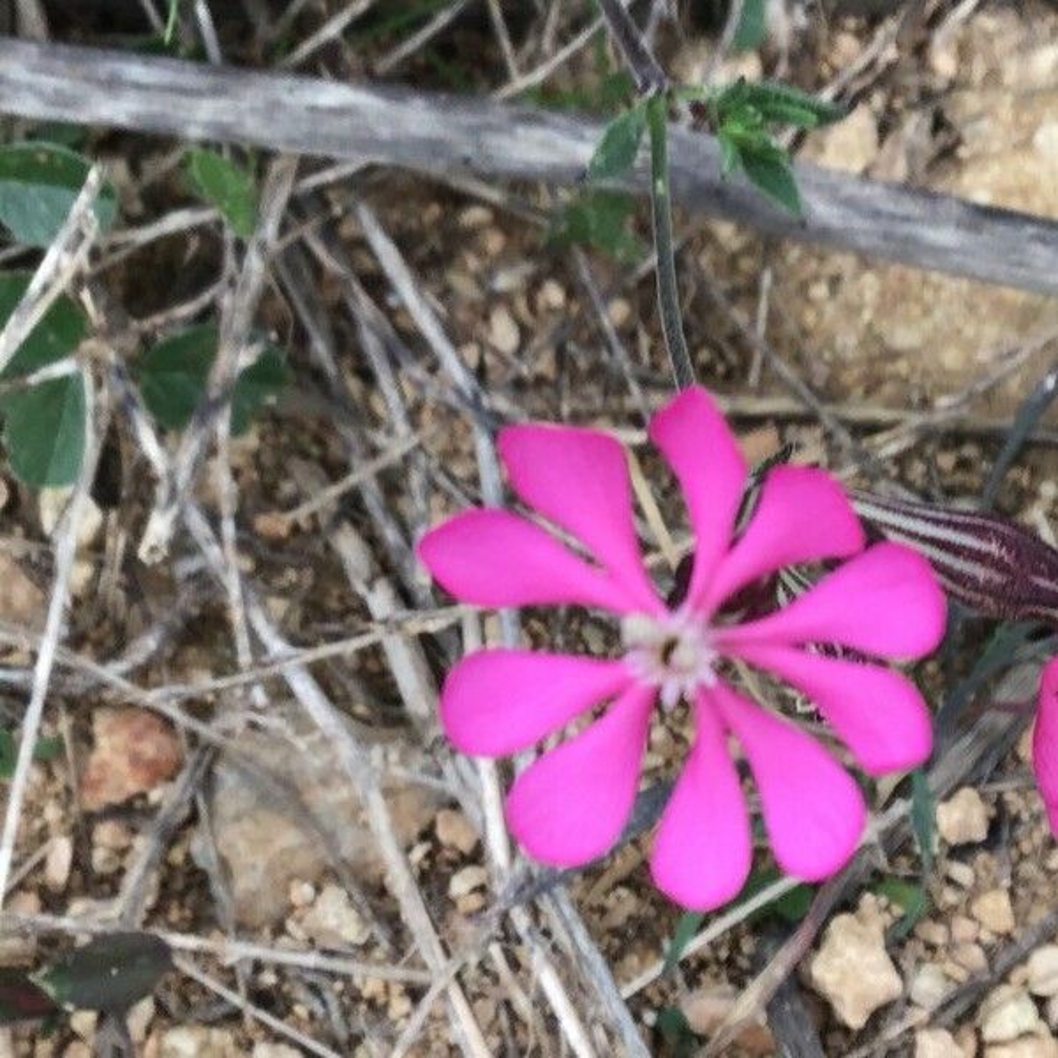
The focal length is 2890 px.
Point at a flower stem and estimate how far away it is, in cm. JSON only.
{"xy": [665, 244], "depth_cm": 14.7}
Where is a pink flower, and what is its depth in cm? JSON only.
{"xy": [685, 653], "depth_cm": 14.5}
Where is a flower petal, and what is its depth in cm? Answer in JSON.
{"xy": [859, 609], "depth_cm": 14.1}
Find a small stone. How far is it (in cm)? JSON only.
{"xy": [284, 831], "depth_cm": 16.7}
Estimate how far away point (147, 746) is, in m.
0.167
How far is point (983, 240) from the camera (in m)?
0.160
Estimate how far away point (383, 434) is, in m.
0.172
